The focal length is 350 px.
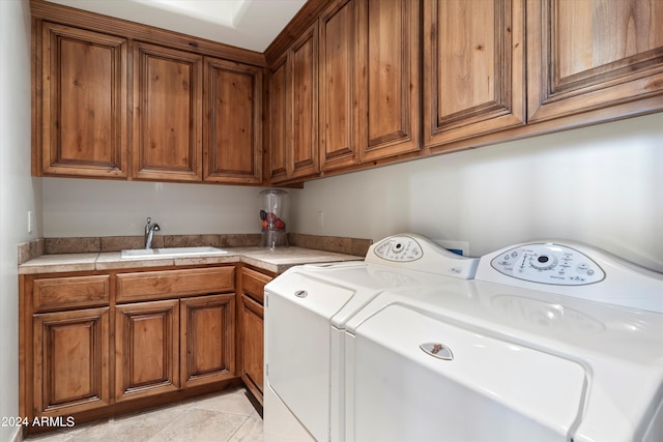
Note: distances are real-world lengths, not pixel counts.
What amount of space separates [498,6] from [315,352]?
1.23 m

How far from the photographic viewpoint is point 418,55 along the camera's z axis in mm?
1360

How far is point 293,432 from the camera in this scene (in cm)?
120

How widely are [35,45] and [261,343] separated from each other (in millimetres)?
2145

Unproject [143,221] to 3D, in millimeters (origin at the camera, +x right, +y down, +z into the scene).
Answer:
(-1377, 0, 2531)

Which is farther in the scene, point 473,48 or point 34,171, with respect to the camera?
point 34,171

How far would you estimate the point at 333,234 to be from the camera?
2.39 metres

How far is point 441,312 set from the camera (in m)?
0.82

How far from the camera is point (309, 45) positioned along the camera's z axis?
2.10 metres

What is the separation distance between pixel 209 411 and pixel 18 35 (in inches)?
87.5

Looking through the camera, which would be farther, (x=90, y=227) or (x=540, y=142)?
(x=90, y=227)

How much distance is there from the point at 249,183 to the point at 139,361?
4.47 feet

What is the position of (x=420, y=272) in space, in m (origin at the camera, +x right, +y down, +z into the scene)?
(0.36, 0.21, 1.40)

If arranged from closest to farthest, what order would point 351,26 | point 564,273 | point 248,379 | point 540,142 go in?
point 564,273 → point 540,142 → point 351,26 → point 248,379

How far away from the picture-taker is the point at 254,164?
2652mm

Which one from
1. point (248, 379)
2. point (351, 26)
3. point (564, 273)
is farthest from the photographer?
point (248, 379)

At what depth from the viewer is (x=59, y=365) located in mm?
1820

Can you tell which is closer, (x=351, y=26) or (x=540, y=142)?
(x=540, y=142)

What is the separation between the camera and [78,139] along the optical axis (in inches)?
83.7

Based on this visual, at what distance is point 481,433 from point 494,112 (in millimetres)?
913

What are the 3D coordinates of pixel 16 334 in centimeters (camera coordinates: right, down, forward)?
(-152, 55, 167)

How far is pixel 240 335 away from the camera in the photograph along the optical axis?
2.22 meters

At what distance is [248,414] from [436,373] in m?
1.69
